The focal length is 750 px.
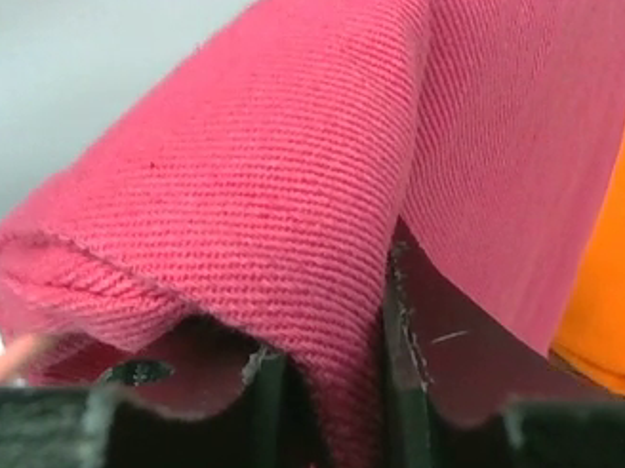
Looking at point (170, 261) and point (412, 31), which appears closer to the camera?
point (170, 261)

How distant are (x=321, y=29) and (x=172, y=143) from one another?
34 mm

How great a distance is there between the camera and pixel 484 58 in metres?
0.150

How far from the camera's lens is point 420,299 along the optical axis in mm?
99

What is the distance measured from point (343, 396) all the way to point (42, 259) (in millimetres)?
44

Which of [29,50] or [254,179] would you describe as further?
[29,50]

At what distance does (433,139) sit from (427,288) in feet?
0.162

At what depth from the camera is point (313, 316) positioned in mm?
95

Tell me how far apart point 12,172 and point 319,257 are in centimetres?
54.8

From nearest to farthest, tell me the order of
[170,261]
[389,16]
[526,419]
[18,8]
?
[526,419] → [170,261] → [389,16] → [18,8]

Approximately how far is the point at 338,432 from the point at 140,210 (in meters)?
0.039

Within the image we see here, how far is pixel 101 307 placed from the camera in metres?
0.095

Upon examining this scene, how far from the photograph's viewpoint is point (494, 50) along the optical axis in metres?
0.153

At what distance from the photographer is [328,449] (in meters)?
0.095

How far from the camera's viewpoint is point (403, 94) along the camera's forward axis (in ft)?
0.403

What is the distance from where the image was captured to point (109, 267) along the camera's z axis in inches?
3.79

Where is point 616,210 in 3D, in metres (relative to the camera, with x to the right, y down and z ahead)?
(0.198, -0.017, 0.475)

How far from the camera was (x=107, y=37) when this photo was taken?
1.850 feet

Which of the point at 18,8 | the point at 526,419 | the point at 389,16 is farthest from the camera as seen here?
the point at 18,8

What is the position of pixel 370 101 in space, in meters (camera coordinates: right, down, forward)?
(0.009, -0.022, 0.116)

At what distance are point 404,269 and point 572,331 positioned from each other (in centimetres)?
32.7

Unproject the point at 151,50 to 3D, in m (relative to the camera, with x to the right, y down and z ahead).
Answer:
(-0.130, -0.149, 0.588)

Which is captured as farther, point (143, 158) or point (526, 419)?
point (143, 158)
